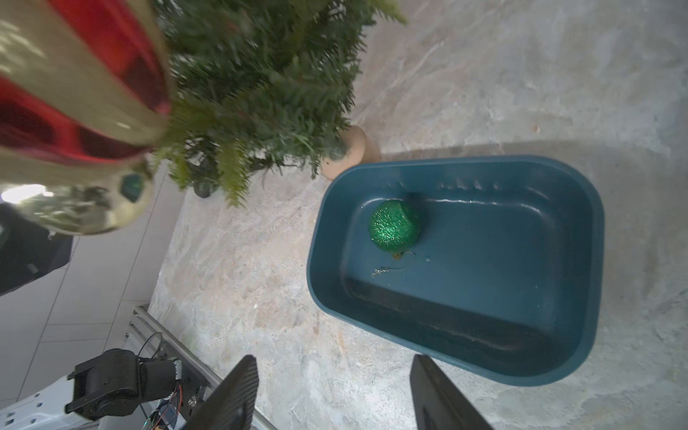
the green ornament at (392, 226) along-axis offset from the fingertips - 6.9 inches
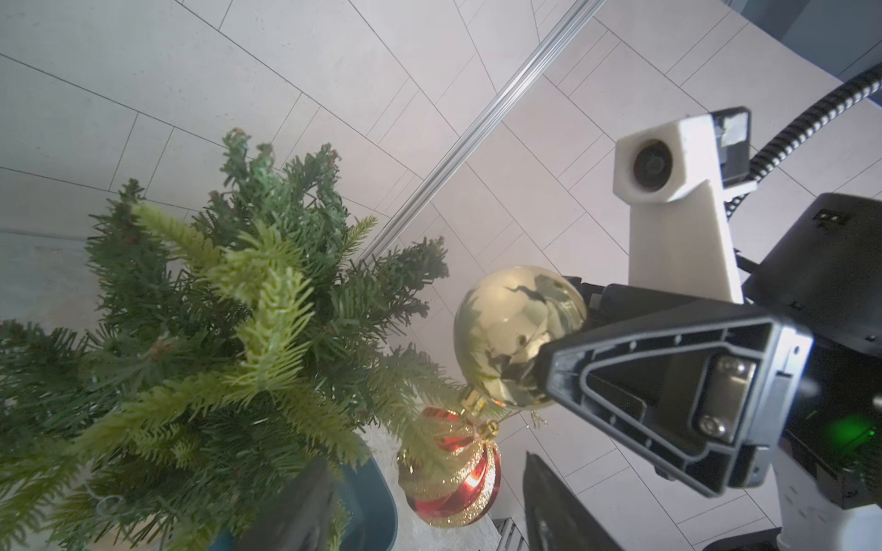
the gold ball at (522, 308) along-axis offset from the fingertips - 1.9 inches
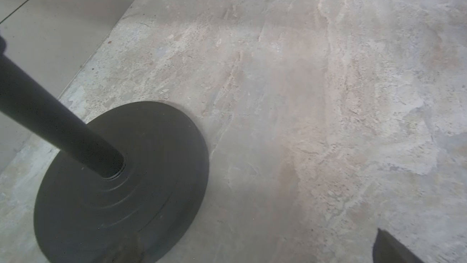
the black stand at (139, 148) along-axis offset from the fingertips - 2.9 inches
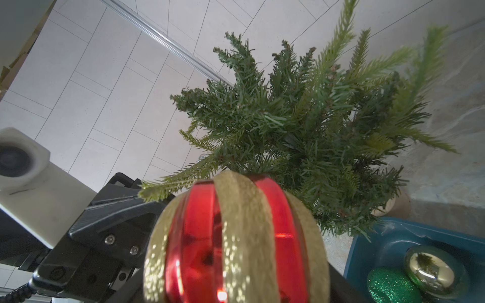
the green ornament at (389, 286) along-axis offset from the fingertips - 3.0 inches
